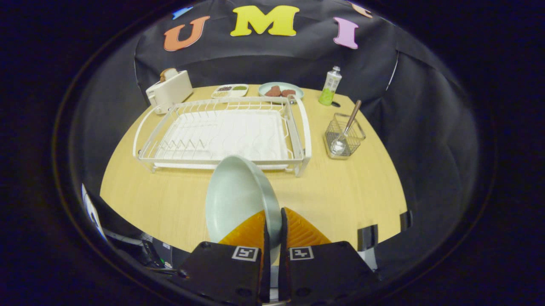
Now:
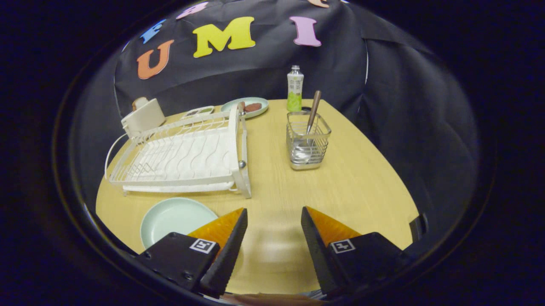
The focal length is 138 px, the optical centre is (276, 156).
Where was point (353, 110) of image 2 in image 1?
[370, 110]
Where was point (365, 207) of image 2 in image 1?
[374, 193]
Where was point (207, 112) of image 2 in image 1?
[243, 91]
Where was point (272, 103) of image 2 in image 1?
[305, 92]
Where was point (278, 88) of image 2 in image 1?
[308, 77]
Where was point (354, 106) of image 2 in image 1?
[371, 107]
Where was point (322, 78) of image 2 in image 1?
[350, 77]
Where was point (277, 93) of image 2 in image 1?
[307, 82]
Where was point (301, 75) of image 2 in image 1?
[340, 77]
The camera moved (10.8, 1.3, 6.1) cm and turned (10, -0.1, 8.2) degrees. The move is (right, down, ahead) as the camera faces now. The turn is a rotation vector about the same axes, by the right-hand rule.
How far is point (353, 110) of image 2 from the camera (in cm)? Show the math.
In image 1: (370, 110)
Lens distortion: too large to triangulate
Depth by eye ≈ 76.4 cm
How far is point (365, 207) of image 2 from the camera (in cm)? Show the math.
In image 1: (374, 193)
Lens distortion: too large to triangulate
Depth by eye ≈ 19.7 cm
